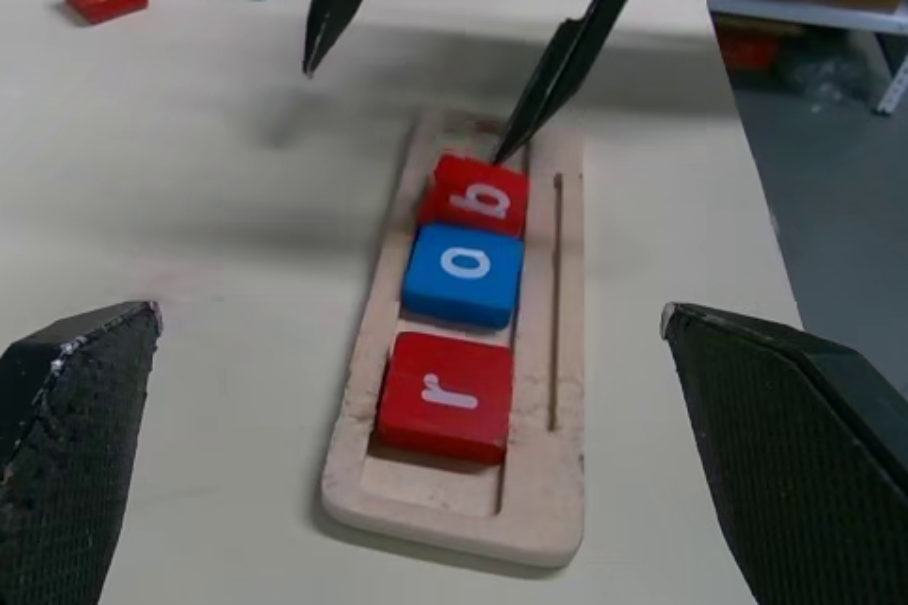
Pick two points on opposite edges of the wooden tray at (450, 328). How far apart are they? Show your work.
Real size ≈ 6.5 cm
Edge pixels: (365, 312), (583, 353)
Size in pixels = √((583 − 365)² + (353 − 312)²) = 222 px
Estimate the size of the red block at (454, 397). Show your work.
Real size ≈ 3.3 cm
Edge pixels: (384, 386), (509, 407)
Size in pixels = √((509 − 384)² + (407 − 386)²) = 127 px
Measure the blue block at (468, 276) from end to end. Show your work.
Real size ≈ 3.3 cm
Edge pixels: (409, 265), (516, 286)
Size in pixels = √((516 − 409)² + (286 − 265)²) = 109 px
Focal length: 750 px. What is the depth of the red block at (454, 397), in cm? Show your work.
Distance = focal length × real size / size in pixels = 750 × 3.3 / 127 = 19.5 cm
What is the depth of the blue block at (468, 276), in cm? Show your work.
Distance = focal length × real size / size in pixels = 750 × 3.3 / 109 = 22.7 cm
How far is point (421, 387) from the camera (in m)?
0.199
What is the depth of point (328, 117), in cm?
30.7
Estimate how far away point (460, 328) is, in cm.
22.1
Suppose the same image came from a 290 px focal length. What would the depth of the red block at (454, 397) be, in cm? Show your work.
Distance = focal length × real size / size in pixels = 290 × 3.3 / 127 = 7.5 cm
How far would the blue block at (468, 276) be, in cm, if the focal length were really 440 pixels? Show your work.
Distance = focal length × real size / size in pixels = 440 × 3.3 / 109 = 13.3 cm
